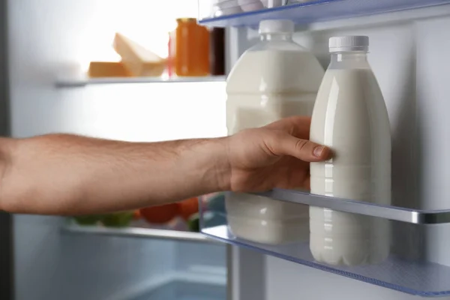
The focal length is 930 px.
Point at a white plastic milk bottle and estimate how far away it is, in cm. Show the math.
Location: (352, 157)
Edge pixels: (350, 36), (350, 263)
Size in the image = 263 − 36 = 227 px
Actual size ≈ 23.5 cm
Depth = focal length × actual size / size in the image = 930 × 23.5 / 227 = 96.3 cm
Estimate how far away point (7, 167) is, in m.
1.18
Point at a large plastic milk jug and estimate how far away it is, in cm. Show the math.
Location: (263, 104)
Edge pixels: (262, 242), (277, 20)
Size in the image = √((277 − 262)² + (242 − 20)²) = 223 px
Actual size ≈ 25.3 cm
Depth = focal length × actual size / size in the image = 930 × 25.3 / 223 = 105.5 cm
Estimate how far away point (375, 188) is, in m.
0.96
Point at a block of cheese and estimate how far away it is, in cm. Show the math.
Location: (138, 58)
Edge pixels: (114, 40), (161, 73)
Size in the image = √((161 − 114)² + (73 − 40)²) = 57 px
Actual size ≈ 10.0 cm
Depth = focal length × actual size / size in the image = 930 × 10.0 / 57 = 163.2 cm
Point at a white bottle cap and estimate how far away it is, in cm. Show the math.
Location: (349, 43)
Edge pixels: (329, 44), (368, 43)
Size in the image = √((368 − 329)² + (44 − 43)²) = 39 px
Actual size ≈ 4.0 cm
Depth = focal length × actual size / size in the image = 930 × 4.0 / 39 = 95.4 cm
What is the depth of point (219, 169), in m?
1.08
